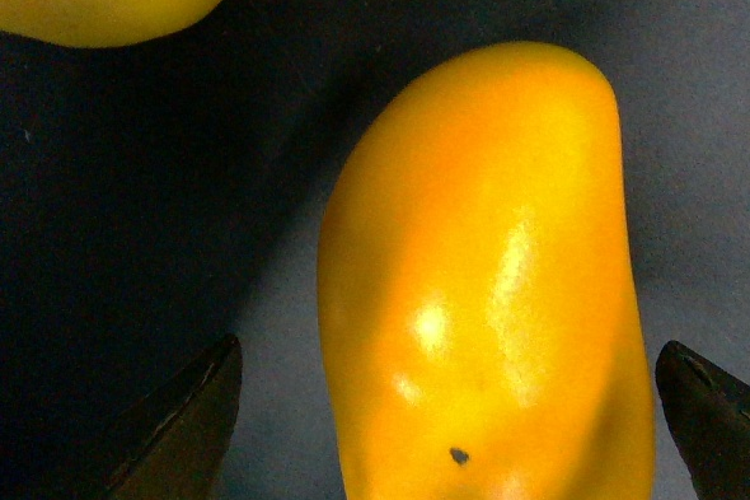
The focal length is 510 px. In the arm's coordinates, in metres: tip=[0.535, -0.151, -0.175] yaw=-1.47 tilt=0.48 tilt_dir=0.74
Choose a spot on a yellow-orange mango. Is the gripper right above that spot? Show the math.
Yellow-orange mango: at (488, 302)
Where the gripper would land: (446, 356)
Error right in the image ≈ 0.011 m
Error up in the image ≈ 0.017 m
Image right, in the arm's axes = (cos(yaw), sin(yaw)) = (cos(-1.47), sin(-1.47)) = (0.101, -0.995)
Image up, in the arm's axes = (-sin(yaw), cos(yaw)) = (0.995, 0.101)
Move = error right × image right + error up × image up = 0.011 × (0.101, -0.995) + 0.017 × (0.995, 0.101) = (0.018, -0.009) m
Target = tip + move = (0.535, -0.151) + (0.018, -0.009) = (0.553, -0.160) m
Distance to move = √(0.018² + (-0.009)²) = 0.02012 m
Lined up (within 0.02 m)? 0.02012 ≥ 0.02, so no
